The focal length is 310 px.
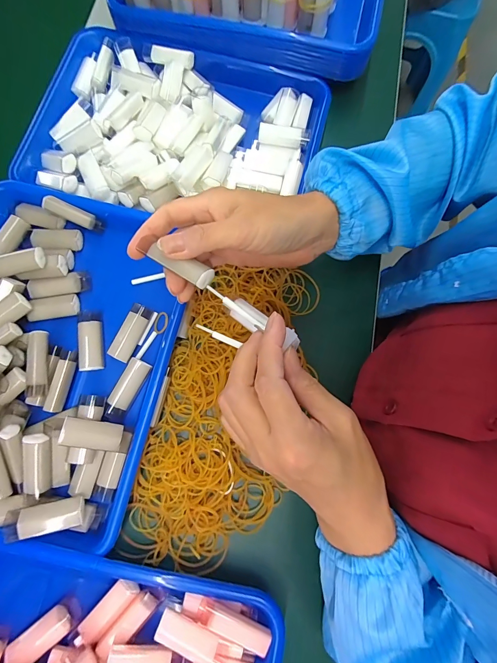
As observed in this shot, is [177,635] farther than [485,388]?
Yes

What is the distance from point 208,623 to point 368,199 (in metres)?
0.36

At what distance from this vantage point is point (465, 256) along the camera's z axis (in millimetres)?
217

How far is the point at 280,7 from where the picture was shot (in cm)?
35.6

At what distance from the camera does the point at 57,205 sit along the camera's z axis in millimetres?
317

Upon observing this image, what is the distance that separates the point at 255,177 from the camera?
1.138ft

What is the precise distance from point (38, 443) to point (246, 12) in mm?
533

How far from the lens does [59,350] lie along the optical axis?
12.54 inches

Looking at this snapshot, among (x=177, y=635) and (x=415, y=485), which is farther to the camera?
(x=177, y=635)

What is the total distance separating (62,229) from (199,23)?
29.4 centimetres

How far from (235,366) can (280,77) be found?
39.2 cm

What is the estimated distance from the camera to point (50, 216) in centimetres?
33.5

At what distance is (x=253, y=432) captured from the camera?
19.7cm

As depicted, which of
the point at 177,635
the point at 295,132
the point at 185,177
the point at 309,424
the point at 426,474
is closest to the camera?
the point at 309,424

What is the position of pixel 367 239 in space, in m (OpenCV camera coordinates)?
(0.099, -0.077, 0.263)

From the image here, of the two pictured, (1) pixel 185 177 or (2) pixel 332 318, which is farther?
(2) pixel 332 318

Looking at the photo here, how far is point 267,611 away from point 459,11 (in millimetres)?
1328

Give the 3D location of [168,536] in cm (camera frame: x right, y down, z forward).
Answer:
(-7.6, 19.1, 30.2)

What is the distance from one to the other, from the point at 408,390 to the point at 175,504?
0.23 metres

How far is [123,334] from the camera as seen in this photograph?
32.2 centimetres

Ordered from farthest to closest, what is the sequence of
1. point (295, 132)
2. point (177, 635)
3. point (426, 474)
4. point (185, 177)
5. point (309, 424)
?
point (295, 132) → point (185, 177) → point (177, 635) → point (426, 474) → point (309, 424)

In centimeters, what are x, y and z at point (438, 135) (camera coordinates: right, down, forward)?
(15.8, -16.4, 26.0)

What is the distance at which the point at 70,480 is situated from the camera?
30.2 cm
